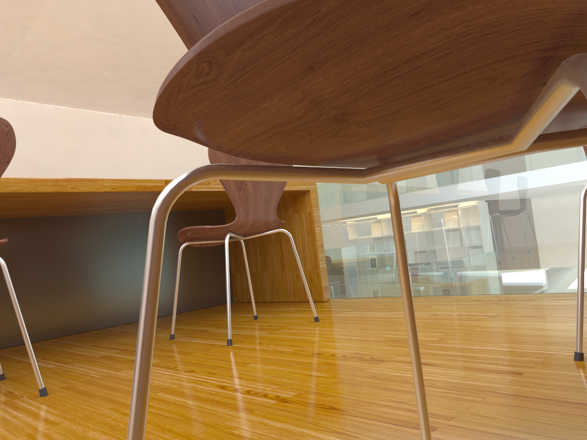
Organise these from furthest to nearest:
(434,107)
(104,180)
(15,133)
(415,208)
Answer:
(15,133)
(415,208)
(104,180)
(434,107)

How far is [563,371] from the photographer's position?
0.95 m

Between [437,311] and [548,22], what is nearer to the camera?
[548,22]

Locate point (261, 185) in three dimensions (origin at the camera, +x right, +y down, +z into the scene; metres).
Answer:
(-0.11, -0.12, 1.81)

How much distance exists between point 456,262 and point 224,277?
138cm

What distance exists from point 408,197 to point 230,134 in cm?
208

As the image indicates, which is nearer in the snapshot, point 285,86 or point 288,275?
point 285,86

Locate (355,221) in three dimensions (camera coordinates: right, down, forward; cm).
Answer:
(30, 1, 251)

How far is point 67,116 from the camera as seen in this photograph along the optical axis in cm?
804

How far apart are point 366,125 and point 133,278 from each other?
2.49 metres

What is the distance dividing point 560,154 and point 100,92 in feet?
23.4

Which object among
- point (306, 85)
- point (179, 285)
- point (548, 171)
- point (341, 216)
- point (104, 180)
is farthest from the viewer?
point (179, 285)

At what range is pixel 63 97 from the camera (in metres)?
7.65

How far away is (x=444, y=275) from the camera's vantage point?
221 cm

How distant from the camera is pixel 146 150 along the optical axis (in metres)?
8.93

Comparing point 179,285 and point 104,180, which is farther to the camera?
point 179,285

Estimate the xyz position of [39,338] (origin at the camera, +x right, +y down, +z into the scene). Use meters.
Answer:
(-1.13, 0.53, 2.26)

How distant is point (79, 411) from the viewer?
3.48ft

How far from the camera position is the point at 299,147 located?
1.07 feet

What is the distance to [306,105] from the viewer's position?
0.86 feet

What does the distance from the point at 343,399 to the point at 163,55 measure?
651cm

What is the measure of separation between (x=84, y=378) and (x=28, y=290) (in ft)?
3.54

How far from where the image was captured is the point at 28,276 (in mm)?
2263
